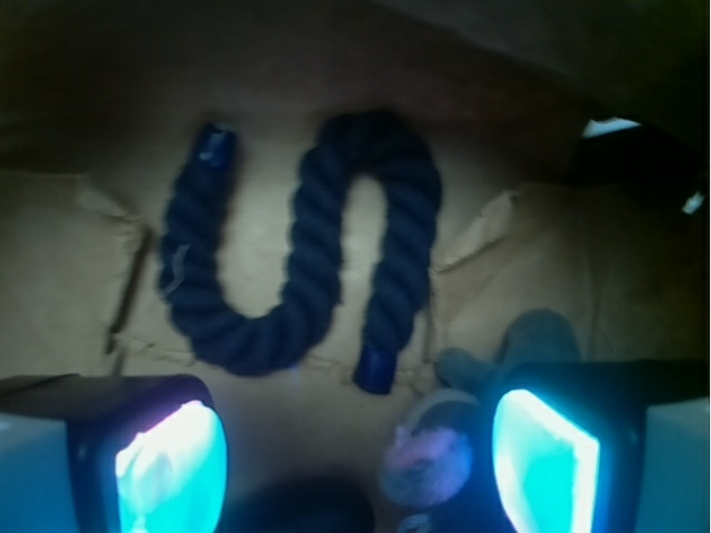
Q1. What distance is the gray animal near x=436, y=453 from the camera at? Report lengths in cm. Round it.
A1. 11 cm

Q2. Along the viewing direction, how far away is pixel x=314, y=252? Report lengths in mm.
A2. 110 mm

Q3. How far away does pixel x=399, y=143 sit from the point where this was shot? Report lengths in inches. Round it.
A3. 4 in

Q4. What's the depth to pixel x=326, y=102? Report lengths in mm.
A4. 114 mm

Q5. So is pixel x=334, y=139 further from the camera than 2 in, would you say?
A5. yes

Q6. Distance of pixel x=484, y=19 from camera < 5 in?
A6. yes

